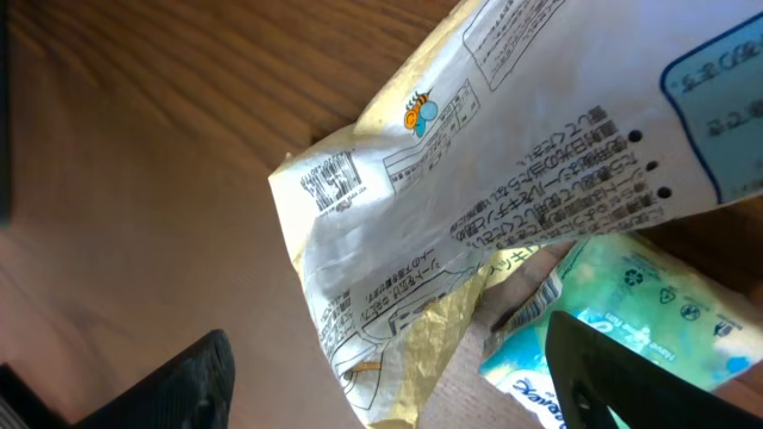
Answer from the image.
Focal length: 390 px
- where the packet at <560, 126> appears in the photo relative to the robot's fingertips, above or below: above
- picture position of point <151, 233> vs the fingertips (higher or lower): higher
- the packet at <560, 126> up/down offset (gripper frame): up 56 mm
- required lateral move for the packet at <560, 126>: right
